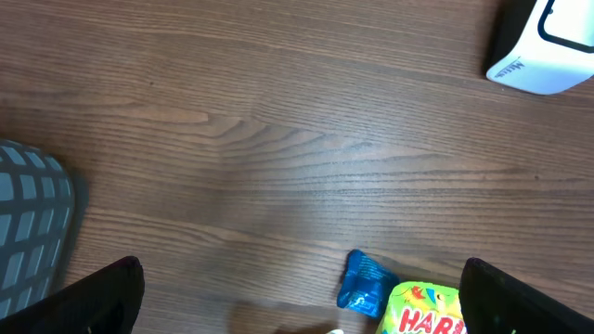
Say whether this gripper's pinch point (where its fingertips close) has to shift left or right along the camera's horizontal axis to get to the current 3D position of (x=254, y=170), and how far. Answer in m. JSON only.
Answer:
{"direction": "left", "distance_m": 0.047}

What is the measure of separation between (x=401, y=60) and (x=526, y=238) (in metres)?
0.25

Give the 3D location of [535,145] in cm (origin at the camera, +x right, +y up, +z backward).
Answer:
(28.2, 2.8, -35.4)

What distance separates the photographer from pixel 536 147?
354mm

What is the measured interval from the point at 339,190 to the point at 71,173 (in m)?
0.30

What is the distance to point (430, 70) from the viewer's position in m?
0.35

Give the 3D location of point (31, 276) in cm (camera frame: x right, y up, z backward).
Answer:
(-22.3, -9.0, -25.0)

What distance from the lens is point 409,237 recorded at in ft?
1.12

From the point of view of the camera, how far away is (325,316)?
13.11 inches

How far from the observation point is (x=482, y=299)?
8.0cm

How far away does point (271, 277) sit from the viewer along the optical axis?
1.092 feet

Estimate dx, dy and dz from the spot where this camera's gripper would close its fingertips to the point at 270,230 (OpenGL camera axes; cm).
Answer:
(-2.9, -3.5, -24.0)

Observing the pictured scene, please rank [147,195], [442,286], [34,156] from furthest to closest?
[147,195] > [442,286] > [34,156]

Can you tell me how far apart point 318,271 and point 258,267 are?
0.07 meters

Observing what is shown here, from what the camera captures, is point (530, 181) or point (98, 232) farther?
point (530, 181)

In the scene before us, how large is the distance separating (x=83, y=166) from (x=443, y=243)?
41.3cm

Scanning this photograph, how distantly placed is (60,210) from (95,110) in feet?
0.40

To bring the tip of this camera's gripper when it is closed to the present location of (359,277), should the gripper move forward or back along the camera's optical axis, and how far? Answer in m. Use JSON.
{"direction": "forward", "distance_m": 0.220}

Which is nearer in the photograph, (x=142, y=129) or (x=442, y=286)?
(x=442, y=286)

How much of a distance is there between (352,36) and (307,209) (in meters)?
0.21

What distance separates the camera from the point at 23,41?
0.34 m

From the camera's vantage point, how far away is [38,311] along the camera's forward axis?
0.06 m

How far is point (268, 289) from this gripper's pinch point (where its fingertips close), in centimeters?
25.9

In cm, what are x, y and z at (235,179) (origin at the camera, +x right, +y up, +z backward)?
(-7.0, -1.2, -33.7)

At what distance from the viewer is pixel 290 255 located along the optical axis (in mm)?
335

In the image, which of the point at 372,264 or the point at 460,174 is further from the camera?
the point at 460,174

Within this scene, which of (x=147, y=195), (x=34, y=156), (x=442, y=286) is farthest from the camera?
(x=147, y=195)
